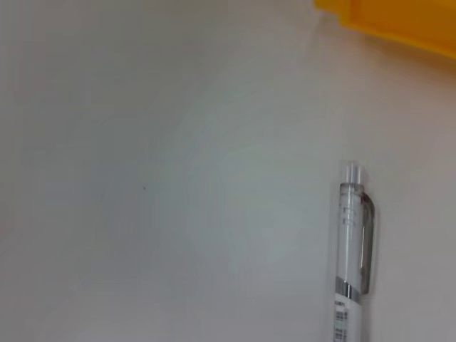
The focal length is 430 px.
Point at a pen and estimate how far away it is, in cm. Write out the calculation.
Pixel: (354, 241)
Edges: (337, 251), (372, 253)
Span in the image = √((372 − 337)² + (253 − 251)²) = 35 px
True span ≈ 1.6 cm
Distance from the camera = focal length × true span / span in the image = 430 × 1.6 / 35 = 19.7 cm
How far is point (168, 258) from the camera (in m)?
0.213
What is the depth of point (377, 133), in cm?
21.3
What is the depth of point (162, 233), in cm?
21.6
